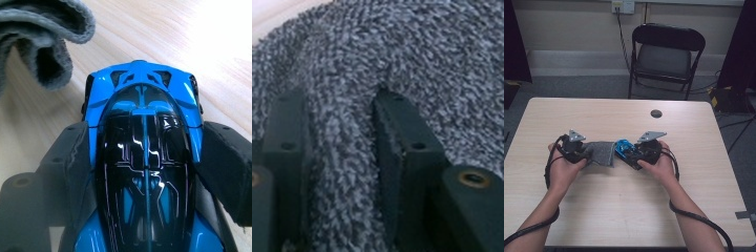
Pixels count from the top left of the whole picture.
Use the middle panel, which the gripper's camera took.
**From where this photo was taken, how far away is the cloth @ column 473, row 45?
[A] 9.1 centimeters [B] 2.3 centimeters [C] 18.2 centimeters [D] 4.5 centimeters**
[A]

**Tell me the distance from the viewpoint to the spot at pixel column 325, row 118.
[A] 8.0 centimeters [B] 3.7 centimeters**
[A]

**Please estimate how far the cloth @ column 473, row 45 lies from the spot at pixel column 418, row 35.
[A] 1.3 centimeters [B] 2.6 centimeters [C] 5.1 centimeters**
[A]

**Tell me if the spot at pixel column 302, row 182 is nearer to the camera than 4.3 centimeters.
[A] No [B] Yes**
[A]

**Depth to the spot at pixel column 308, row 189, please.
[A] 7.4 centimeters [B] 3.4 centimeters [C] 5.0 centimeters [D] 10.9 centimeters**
[A]

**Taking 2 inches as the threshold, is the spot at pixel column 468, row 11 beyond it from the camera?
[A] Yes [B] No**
[A]

